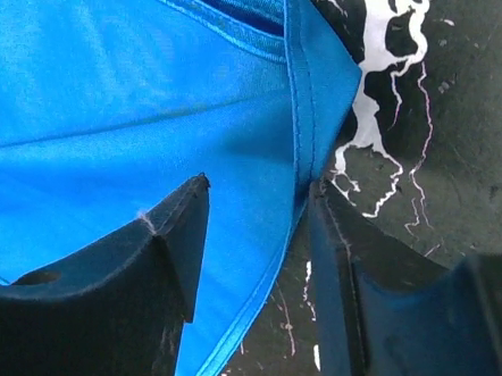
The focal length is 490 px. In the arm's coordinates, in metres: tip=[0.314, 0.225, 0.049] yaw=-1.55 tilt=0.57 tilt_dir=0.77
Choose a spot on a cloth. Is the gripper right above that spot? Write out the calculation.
Cloth: at (86, 53)
Going straight down, the gripper lands at: (291, 143)
Error right in the image ~ -0.088 m
Error up in the image ~ 0.022 m
Image right, in the arm's axes = (cos(yaw), sin(yaw)) = (cos(-1.55), sin(-1.55)) = (0.021, -1.000)
Image up, in the arm's axes = (-sin(yaw), cos(yaw)) = (1.000, 0.021)
Move = error right * image right + error up * image up = -0.088 * (0.021, -1.000) + 0.022 * (1.000, 0.021) = (0.020, 0.088) m
New position = tip + move = (0.314, 0.225) + (0.020, 0.088) = (0.334, 0.313) m
Length of the move = sqrt(0.020**2 + 0.088**2) = 0.090 m
Lined up (within 0.02 m)? 0.090 >= 0.02, so no
